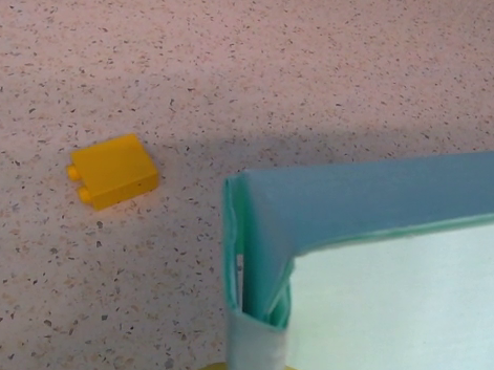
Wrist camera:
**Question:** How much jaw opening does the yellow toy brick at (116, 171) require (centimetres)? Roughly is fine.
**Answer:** Approximately 4 centimetres.

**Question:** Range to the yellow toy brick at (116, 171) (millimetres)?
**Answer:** 222 millimetres, roughly.

